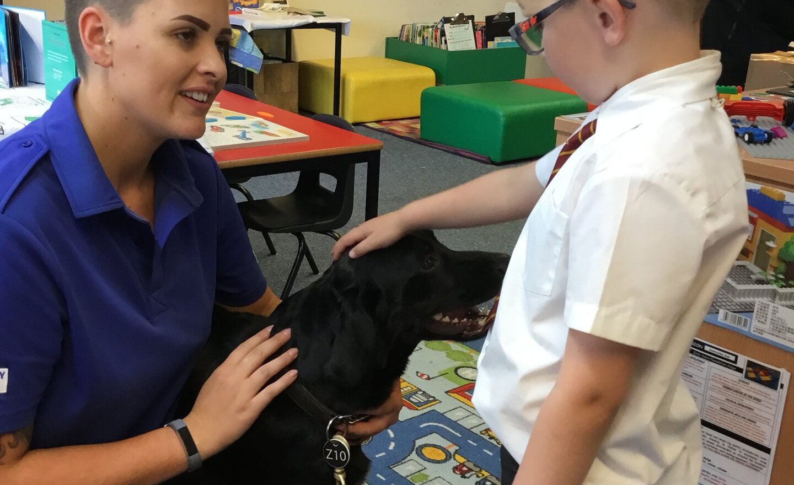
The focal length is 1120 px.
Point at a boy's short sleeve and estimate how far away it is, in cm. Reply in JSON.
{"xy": [631, 259], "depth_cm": 121.1}
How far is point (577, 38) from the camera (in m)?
1.25
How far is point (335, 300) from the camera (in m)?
1.47
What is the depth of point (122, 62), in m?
1.32
